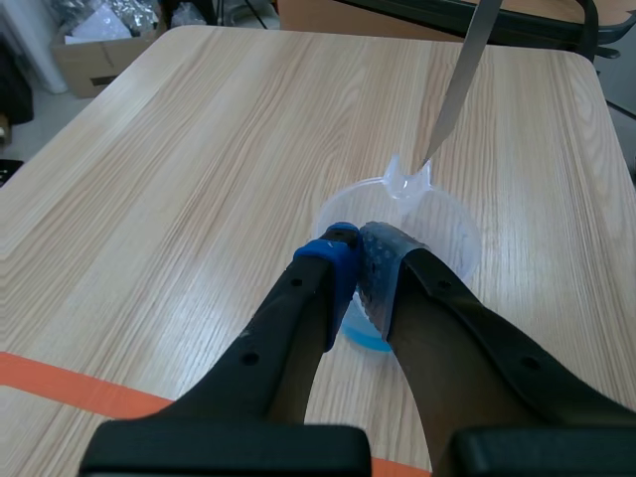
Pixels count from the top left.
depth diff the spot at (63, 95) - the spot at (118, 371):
173.9cm
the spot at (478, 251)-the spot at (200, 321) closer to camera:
the spot at (478, 251)
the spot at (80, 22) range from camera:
189.3cm
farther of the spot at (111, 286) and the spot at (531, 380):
the spot at (111, 286)
